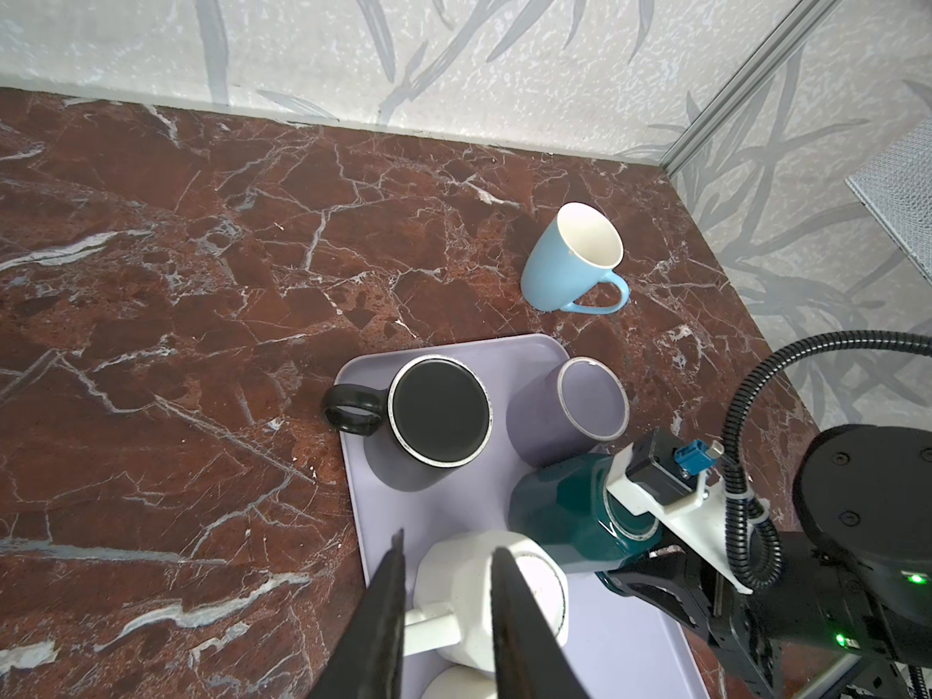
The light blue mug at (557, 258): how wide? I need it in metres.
0.097
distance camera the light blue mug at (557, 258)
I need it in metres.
0.420
